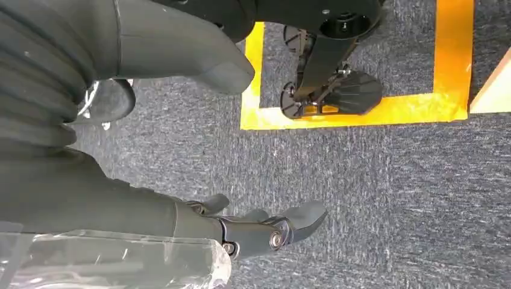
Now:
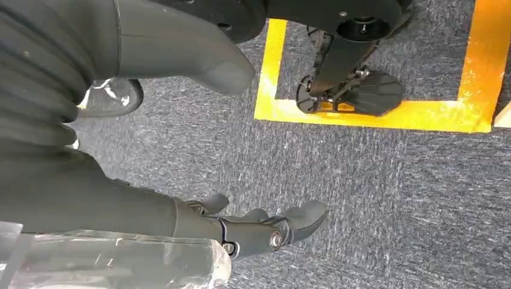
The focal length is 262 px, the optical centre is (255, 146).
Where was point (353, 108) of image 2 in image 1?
[337, 109]
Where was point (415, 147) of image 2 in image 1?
[400, 141]
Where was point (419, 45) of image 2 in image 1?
[391, 44]
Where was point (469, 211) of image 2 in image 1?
[459, 196]
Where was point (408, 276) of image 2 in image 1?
[410, 268]
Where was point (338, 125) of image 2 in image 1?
[324, 127]
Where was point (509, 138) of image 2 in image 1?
[485, 123]
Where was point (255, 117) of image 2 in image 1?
[242, 127]
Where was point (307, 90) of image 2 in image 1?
[291, 95]
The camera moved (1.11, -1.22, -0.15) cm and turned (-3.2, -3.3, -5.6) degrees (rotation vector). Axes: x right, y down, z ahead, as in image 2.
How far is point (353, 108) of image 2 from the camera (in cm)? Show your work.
Same point in image 1: (337, 109)
Lens distortion: small
Corrected for the turn = (337, 109) rotated by (3.2, 3.3, 5.6) degrees = (359, 102)
Parallax in x = 359 - 353 = 6 px, too small to triangulate
Depth ~ 58.0 cm
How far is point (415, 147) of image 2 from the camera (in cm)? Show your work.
Same point in image 1: (400, 141)
Lens distortion: small
Corrected for the turn = (400, 141) rotated by (3.2, 3.3, 5.6) degrees = (421, 141)
Parallax in x = 421 - 415 = 6 px, too small to triangulate
Depth ~ 51.4 cm
